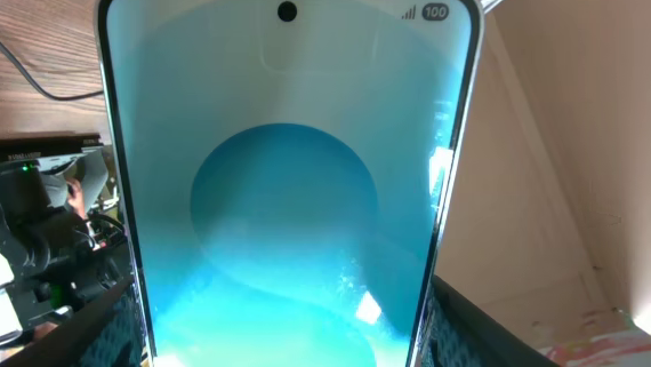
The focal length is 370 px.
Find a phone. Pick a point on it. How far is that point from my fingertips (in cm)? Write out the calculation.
Where the fingertips would meet: at (282, 293), depth ≈ 9.5 cm
Phone: at (287, 81), depth ≈ 7.0 cm
Ahead = object depth - fingertip depth = 7.0 - 9.5 = -2.5 cm
Right of the fingertips ≈ 0.1 cm
Down from the fingertips ≈ -4.9 cm
Straight-line distance = √(ahead² + right² + down²) = √((-2.5)² + 0.1² + (-4.9)²) = 5.5 cm
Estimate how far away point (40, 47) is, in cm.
26.8
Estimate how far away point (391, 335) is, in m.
0.091
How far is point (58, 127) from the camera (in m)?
0.466
